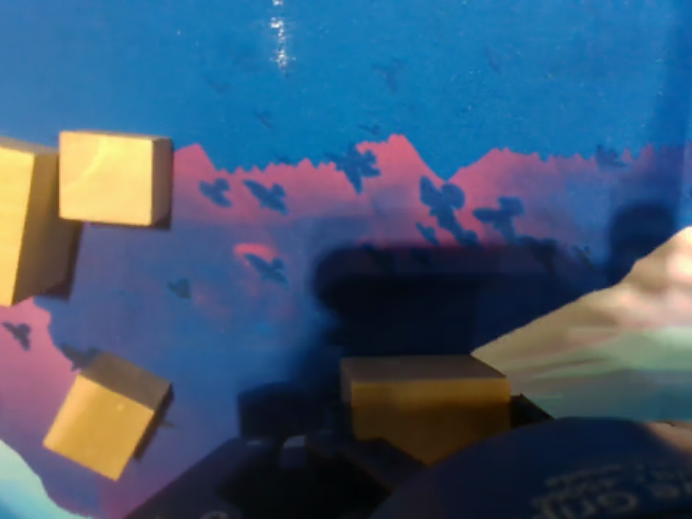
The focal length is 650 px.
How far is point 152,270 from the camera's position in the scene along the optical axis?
0.810 ft

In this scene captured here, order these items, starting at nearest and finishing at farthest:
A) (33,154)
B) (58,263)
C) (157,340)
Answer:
(33,154)
(58,263)
(157,340)

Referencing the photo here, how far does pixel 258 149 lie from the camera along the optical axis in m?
0.242

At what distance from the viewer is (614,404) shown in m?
0.269

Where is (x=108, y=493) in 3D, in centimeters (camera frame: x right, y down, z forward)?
(-9.6, 9.5, 26.1)

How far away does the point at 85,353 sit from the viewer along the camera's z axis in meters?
0.251

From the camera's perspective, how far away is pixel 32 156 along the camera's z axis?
0.630 ft

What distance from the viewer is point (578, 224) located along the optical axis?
25.5 cm

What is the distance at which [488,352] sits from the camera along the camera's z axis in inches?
10.29

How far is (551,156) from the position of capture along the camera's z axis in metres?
0.249

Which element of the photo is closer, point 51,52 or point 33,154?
point 33,154

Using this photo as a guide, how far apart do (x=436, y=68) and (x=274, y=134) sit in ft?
0.210

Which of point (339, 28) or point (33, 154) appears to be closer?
point (33, 154)

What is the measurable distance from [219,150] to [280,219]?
0.034 metres

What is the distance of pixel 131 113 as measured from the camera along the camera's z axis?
237 millimetres

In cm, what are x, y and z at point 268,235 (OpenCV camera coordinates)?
(-2.9, -0.9, 24.8)

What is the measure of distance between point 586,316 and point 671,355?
0.127 feet

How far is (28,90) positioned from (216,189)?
0.076 meters

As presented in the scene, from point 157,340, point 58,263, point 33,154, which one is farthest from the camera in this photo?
point 157,340

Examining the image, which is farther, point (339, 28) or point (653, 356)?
point (653, 356)

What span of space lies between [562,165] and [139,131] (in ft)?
0.521

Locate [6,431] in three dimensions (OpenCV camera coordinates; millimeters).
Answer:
(-134, 68, 253)

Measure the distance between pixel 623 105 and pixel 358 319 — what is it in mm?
127
